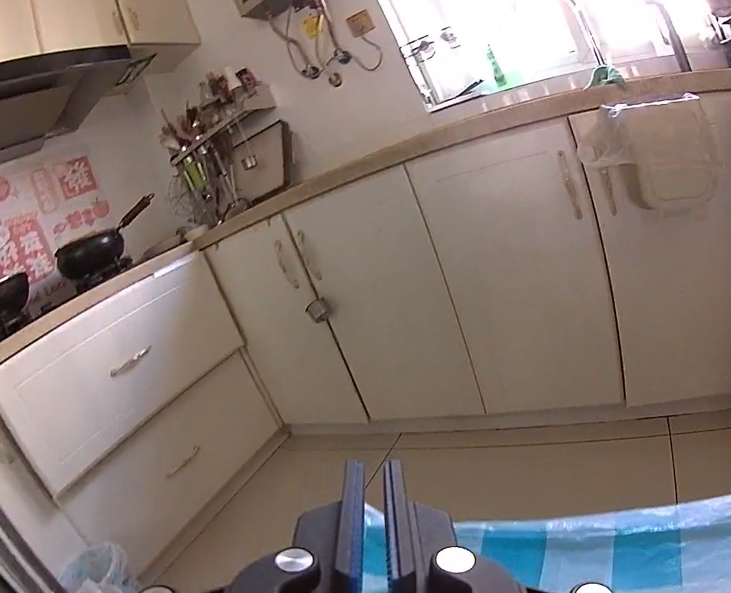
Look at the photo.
(1) What's the depth to the point at (166,267)?
(a) 1.180 m (b) 0.760 m
Solution: a
(2) Say the depth of the point at (484,434).
(a) 1.126 m (b) 2.302 m
Solution: a
(3) Let me know the depth of the point at (243,279).
(a) 2.105 m (b) 1.285 m
Solution: b
(4) Does the point at (26,497) or the point at (223,219) sit farther from the camera?
(a) the point at (223,219) (b) the point at (26,497)
Solution: a
(5) Give the depth of the point at (394,244) relative to the camera.
(a) 1.029 m (b) 2.143 m
Solution: a
(6) dist the point at (394,244) to the point at (166,267)?
(a) 0.969 m (b) 0.654 m (c) 0.441 m (d) 1.437 m
Solution: b
